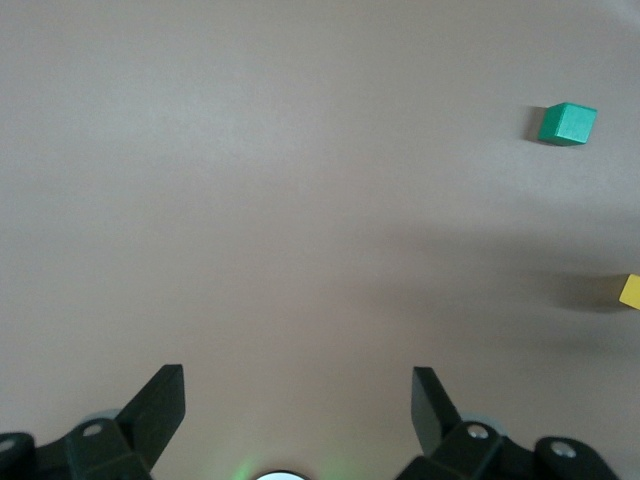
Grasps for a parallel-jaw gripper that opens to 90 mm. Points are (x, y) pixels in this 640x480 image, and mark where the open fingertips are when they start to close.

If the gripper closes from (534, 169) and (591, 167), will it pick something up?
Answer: No

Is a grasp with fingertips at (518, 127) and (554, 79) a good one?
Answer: No

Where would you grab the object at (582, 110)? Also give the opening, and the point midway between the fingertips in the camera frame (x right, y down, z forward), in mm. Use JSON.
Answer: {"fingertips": [[547, 150], [585, 103]], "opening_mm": 84, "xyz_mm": [369, -178, 582]}

